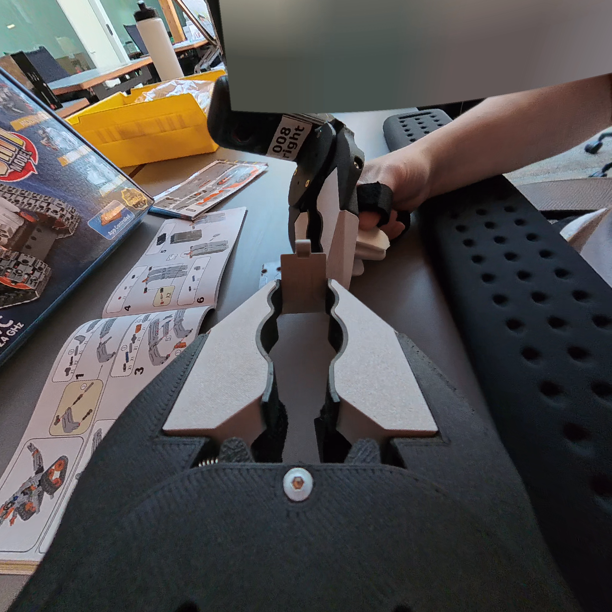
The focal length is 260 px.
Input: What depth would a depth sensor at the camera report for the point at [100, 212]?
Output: 30.2 cm.
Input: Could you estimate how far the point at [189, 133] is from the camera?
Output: 51.1 cm.
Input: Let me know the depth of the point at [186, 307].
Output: 25.0 cm.
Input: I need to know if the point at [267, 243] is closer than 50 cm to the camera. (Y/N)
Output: Y.
